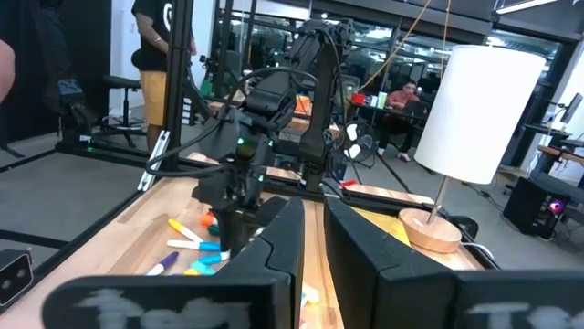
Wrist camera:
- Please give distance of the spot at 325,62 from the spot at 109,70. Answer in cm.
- 349.7 cm.
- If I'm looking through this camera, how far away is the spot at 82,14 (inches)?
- 111.8 in.
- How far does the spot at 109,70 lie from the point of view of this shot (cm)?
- 328.7 cm.
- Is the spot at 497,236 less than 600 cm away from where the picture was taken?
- Yep.
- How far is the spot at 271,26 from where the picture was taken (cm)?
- 378.1 cm.
